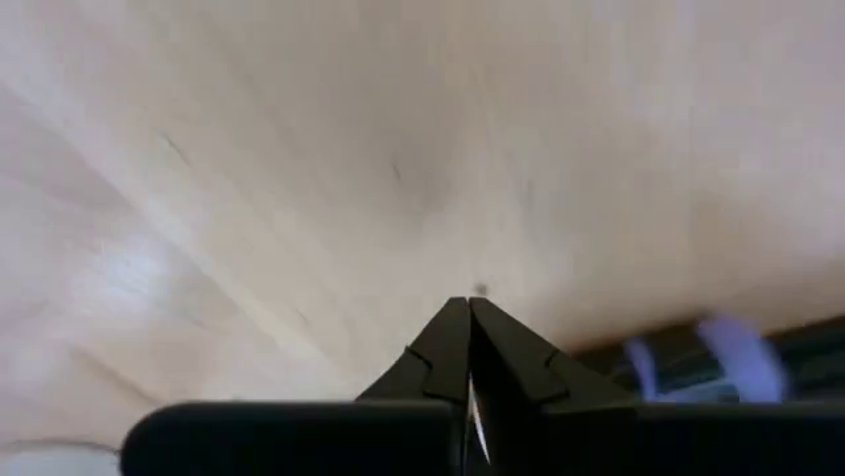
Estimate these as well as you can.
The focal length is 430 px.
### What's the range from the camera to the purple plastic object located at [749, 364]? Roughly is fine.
16 centimeters

